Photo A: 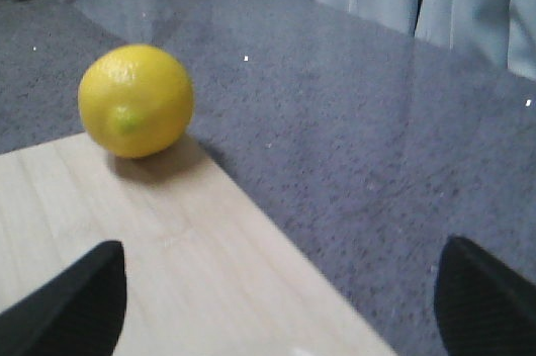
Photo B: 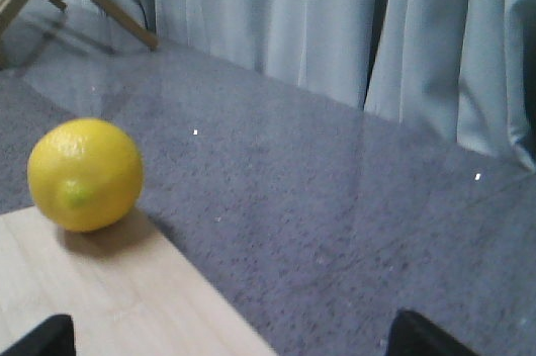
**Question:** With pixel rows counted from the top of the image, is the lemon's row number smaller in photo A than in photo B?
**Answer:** yes

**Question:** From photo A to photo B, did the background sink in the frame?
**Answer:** yes

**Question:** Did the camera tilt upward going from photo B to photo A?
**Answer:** no

